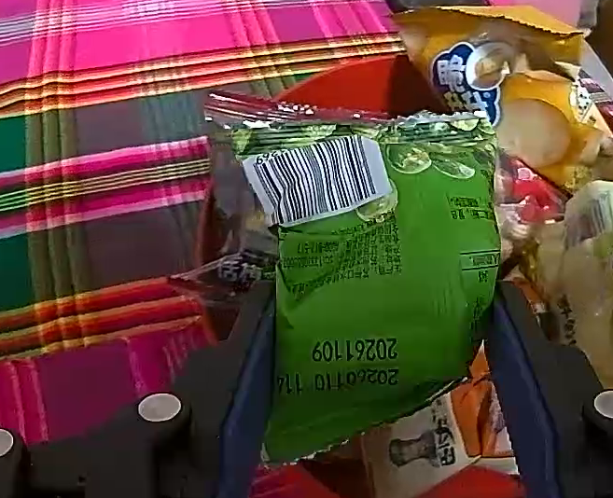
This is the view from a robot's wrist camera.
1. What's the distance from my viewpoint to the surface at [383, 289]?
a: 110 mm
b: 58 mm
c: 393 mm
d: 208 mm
a
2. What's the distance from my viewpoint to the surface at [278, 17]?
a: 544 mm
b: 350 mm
b
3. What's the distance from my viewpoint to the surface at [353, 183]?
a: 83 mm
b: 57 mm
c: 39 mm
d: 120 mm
d
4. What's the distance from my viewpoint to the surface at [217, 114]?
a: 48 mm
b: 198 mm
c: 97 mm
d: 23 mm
b
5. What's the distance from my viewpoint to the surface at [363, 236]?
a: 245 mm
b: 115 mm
b
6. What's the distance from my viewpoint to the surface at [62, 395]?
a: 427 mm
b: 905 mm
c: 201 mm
c
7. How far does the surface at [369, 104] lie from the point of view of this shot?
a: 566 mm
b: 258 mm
b
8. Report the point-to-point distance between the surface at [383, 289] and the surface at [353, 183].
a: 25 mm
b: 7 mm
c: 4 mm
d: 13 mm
a
